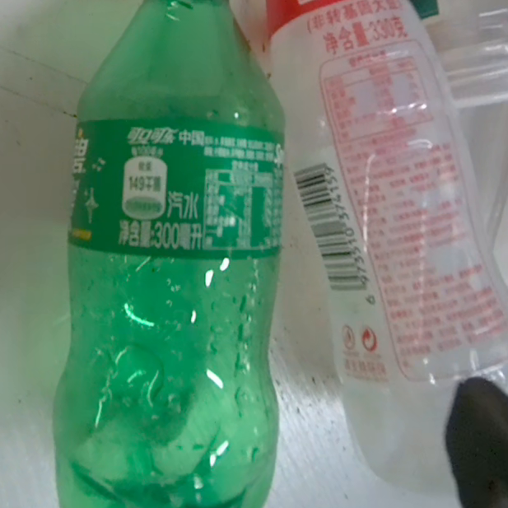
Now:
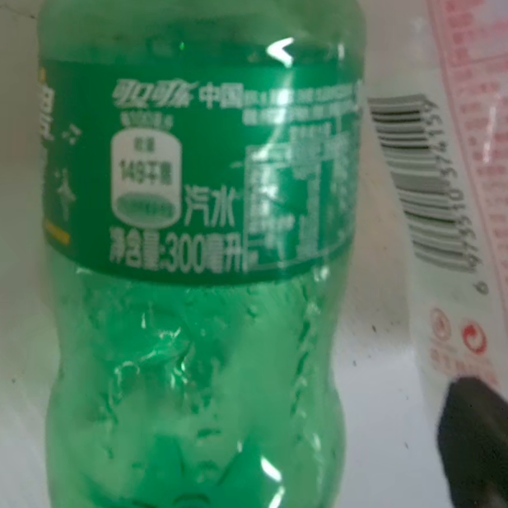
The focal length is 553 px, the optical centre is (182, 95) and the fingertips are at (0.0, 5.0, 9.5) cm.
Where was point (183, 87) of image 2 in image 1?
[169, 132]
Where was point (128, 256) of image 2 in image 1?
[131, 239]
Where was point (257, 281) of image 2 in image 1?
[212, 257]
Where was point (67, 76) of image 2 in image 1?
[98, 129]
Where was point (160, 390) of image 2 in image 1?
[145, 337]
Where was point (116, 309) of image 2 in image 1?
[120, 278]
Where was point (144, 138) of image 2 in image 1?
[145, 162]
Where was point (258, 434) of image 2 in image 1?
[211, 382]
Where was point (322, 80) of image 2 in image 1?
[253, 136]
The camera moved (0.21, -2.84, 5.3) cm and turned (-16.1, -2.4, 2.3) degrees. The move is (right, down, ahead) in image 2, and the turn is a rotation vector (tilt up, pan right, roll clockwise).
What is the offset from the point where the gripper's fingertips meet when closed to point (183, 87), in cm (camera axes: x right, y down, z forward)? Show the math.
In image 1: (169, 132)
Lens distortion: small
Without the rotation = (169, 132) rotated by (16.1, 2.4, -2.3) degrees = (191, -25)
Disparity in y = -25 - 87 = -112 px
Pixels from centre = -25 - 95 = -120 px
Depth = (focal length * move down - pixels from centre * move ahead) / disparity = (553 * (-2.84) - (-120) * 5.3) / (-112) = (-1570.52 - (-636)) / (-112) = -934.52 / (-112) = 8.3 cm
Right of the camera = (x - centre x) * depth / focal length = (183 - 182) * 8.3 / 553 = 0.0 cm
Down from the camera = (y - centre y) * depth / focal length = (87 - 95) * 8.3 / 553 = -0.1 cm
Offset = (right, down, depth) - fingertips = (0.0, -0.1, 8.3) - (0.0, 5.0, 9.5) = (0.0, -5.1, -1.2) cm
Between the fingers? no
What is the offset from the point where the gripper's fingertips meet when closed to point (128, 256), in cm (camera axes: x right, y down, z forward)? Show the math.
In image 1: (131, 239)
Lens distortion: small
Without the rotation = (131, 239) rotated by (16.1, 2.4, -2.3) degrees = (158, 82)
Disparity in y = 82 - 256 = -174 px
Pixels from centre = 82 - 95 = -13 px
Depth = (focal length * move down - pixels from centre * move ahead) / disparity = (553 * (-2.84) - (-13) * 5.3) / (-174) = (-1570.52 - (-68.9)) / (-174) = -1501.62 / (-174) = 8.6 cm
Right of the camera = (x - centre x) * depth / focal length = (128 - 182) * 8.6 / 553 = -0.8 cm
Down from the camera = (y - centre y) * depth / focal length = (256 - 95) * 8.6 / 553 = 2.5 cm
Offset = (right, down, depth) - fingertips = (-0.8, 2.5, 8.6) - (0.0, 5.0, 9.5) = (-0.8, -2.5, -0.9) cm
Between the fingers? no
